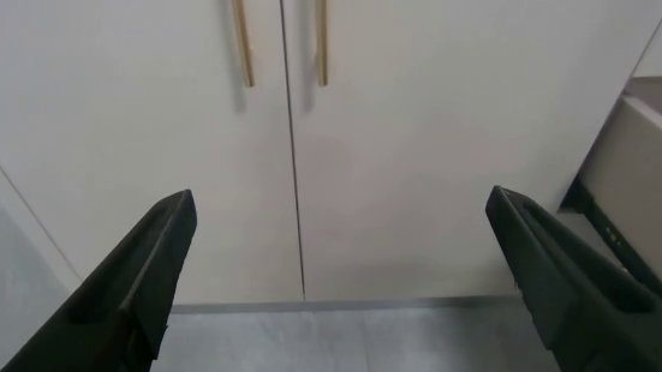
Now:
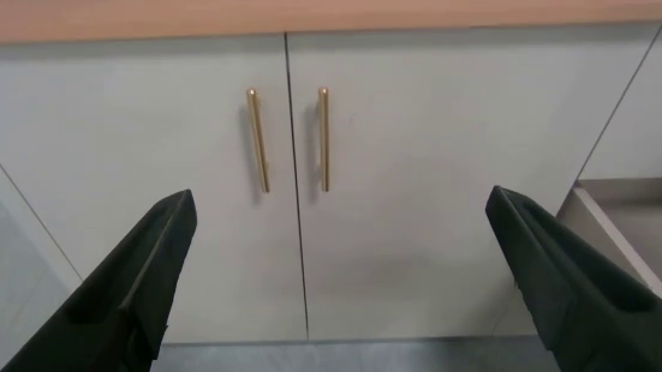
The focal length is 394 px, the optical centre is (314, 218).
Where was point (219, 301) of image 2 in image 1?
[200, 250]
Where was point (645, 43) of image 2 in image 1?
out of view
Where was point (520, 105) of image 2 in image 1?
out of view
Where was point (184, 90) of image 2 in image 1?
out of view
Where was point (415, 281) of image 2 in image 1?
[428, 223]
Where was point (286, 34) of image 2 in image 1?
out of view
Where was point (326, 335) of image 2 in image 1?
[325, 295]
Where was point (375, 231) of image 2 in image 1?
[383, 152]
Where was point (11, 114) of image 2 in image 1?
out of view
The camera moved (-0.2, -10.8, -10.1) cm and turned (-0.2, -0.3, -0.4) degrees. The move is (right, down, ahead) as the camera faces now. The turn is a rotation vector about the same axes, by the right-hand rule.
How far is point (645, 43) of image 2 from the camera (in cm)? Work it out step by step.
Match in image 1: out of view, so can't triangulate
Estimated depth ≈ 42.3 cm
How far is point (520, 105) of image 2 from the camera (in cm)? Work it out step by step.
Match in image 1: out of view, so can't triangulate
Estimated depth ≈ 47.1 cm
